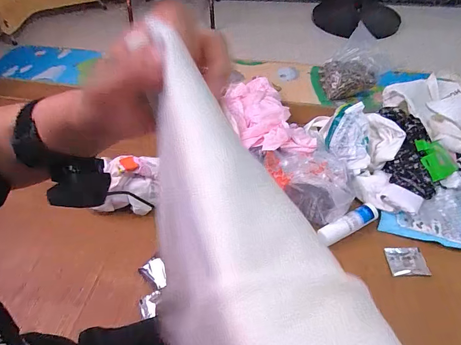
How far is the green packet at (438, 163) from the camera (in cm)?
72.0
